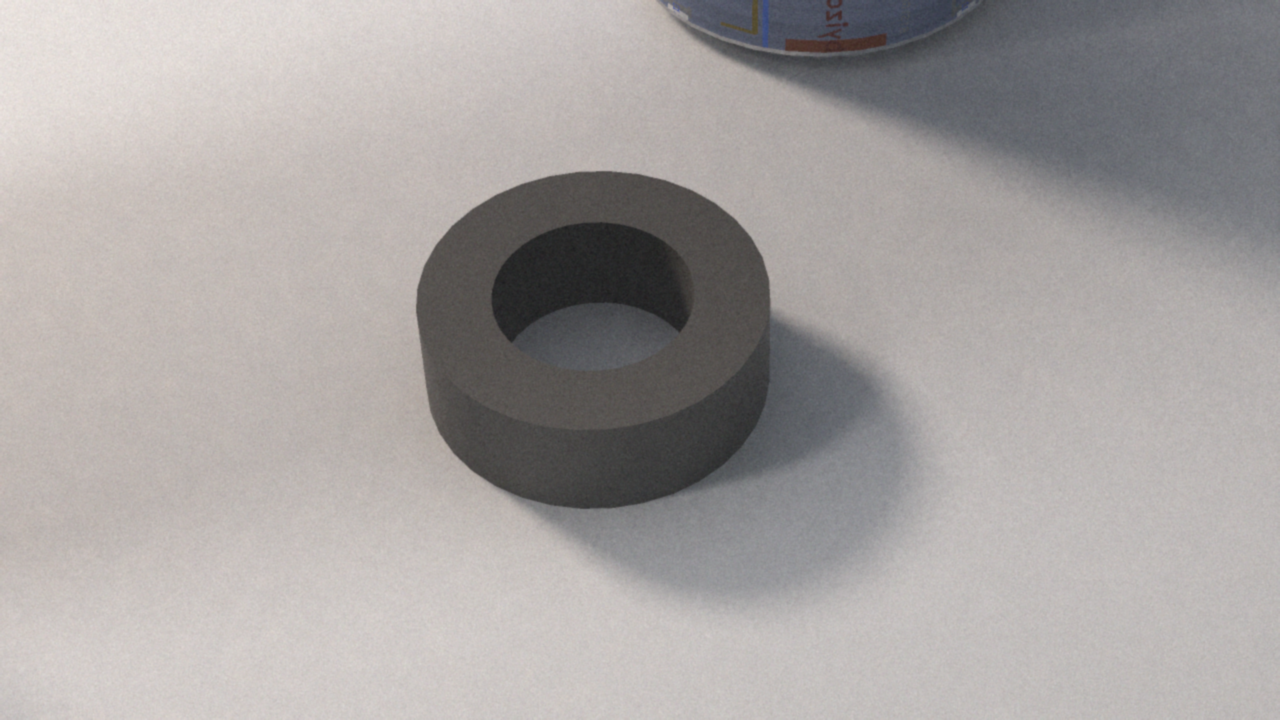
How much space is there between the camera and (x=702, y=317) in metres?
0.404

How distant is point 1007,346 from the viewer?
0.423 metres

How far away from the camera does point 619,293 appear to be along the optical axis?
16.93 inches

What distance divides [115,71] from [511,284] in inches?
4.02

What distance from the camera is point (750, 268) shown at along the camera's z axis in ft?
1.346

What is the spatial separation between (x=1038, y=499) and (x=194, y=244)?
0.492 feet

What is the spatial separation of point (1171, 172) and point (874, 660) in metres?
0.117

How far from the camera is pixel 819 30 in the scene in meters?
0.461

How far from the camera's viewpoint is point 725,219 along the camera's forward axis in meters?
0.418

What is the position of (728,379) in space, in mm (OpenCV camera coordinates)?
(13, 3, 395)

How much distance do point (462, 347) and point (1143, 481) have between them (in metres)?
0.108

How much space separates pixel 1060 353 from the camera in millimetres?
422

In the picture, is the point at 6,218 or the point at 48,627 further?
the point at 6,218

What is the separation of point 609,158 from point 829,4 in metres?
0.047

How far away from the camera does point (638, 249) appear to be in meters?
0.421

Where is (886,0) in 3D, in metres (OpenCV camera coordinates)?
(0.043, -0.063, 0.458)

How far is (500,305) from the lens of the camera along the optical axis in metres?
0.416

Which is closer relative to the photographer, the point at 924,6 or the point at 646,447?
the point at 646,447

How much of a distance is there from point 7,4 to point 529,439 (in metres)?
0.160

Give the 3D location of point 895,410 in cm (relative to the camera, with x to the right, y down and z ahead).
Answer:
(4.1, 0.8, 41.5)
